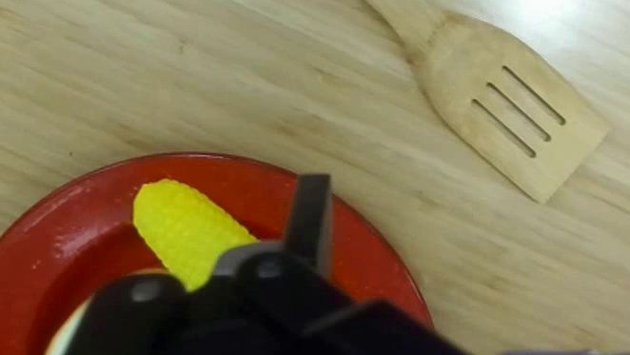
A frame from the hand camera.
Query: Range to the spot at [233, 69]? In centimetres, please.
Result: The z-distance from the camera to the spot at [233, 69] is 36.2 cm.
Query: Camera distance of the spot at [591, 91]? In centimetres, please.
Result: The camera sees the spot at [591, 91] at a depth of 35.2 cm.
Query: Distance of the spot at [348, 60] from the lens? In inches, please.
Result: The spot at [348, 60] sits 14.0 in from the camera.
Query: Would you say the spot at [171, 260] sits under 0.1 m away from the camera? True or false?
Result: false
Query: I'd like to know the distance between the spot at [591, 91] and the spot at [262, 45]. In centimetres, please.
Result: Going straight from the spot at [591, 91] to the spot at [262, 45] covers 17.4 cm.
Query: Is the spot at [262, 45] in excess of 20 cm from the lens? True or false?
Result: true
